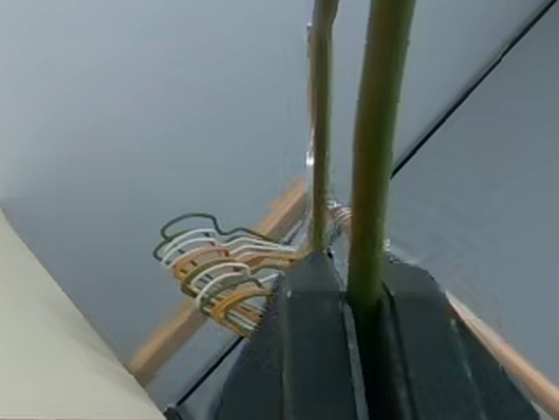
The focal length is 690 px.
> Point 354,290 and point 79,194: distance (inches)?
34.6 inches
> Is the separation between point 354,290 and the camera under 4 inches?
yes
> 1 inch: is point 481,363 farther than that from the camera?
yes
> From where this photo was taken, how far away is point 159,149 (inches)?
38.0 inches
